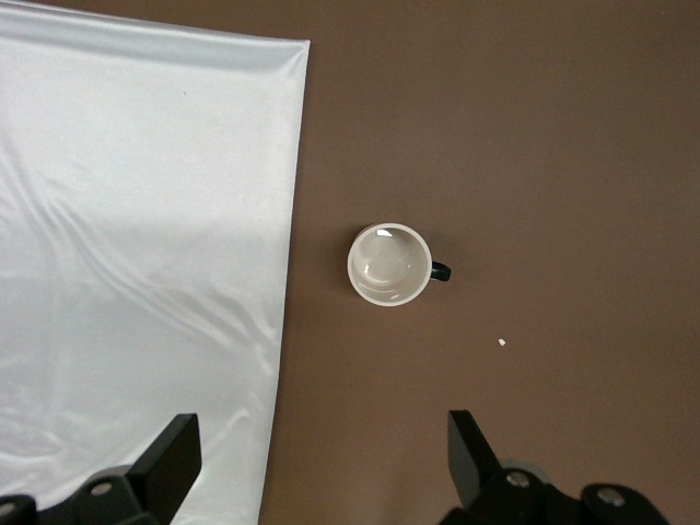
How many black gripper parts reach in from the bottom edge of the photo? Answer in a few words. Two gripper parts
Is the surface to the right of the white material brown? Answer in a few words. Yes, it is brown
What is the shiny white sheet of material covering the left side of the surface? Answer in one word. Cloth
please estimate depth for the white mug near (x=387, y=265)
No need to be exact. Reply in plain English. 559 millimeters from the camera.
distance from the small white crumb near (x=502, y=342) to the spot at (x=518, y=91)? No need to be exact. Reply in plain English. 329 millimeters or so.
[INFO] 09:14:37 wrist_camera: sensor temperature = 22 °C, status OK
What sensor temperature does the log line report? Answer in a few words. 22 °C
Checking: how far is the small white crumb near (x=502, y=342) from my camera right now? No need to be exact. Reply in plain English. 579 millimeters, roughly.
